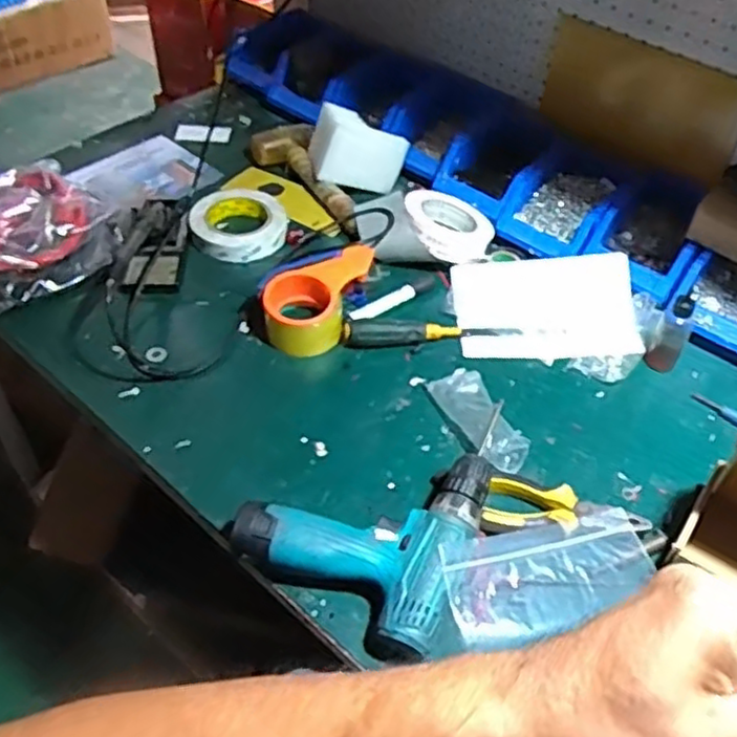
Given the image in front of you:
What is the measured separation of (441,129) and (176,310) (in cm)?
48.7

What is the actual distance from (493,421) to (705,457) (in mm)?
228

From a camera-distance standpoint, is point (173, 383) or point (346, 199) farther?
point (346, 199)

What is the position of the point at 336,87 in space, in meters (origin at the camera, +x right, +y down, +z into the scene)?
(-0.048, -0.420, 1.114)

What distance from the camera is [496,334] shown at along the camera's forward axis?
34.04 inches

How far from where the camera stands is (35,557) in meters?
1.339

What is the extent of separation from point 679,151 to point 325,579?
713 mm

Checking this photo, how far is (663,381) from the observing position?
32.47 inches

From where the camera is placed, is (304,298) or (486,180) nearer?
(304,298)

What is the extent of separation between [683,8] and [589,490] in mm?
578

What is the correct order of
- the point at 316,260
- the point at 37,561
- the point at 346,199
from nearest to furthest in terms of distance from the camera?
the point at 316,260 → the point at 346,199 → the point at 37,561

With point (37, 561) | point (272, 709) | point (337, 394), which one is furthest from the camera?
point (37, 561)

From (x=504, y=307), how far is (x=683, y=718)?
0.663m

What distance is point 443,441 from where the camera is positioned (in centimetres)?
76.1

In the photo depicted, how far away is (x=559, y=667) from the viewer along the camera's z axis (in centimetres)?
27.5

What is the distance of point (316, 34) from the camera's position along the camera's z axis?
117.4cm

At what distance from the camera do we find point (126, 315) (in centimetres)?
83.8

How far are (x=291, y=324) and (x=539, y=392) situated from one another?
0.284 metres

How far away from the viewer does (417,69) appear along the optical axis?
45.10 inches

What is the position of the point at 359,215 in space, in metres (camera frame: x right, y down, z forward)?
(-0.012, -0.198, 0.965)

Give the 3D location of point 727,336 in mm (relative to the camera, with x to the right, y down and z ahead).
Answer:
(407, -37, 831)

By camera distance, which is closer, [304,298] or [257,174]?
[304,298]

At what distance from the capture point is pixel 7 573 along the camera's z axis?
1330 mm
